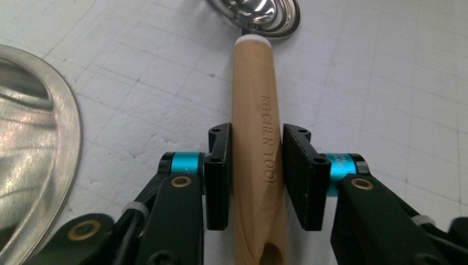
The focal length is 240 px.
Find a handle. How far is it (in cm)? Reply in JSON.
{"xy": [258, 207], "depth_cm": 7.4}
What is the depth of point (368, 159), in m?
0.12
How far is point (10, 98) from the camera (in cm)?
11.9
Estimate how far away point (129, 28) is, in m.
0.15
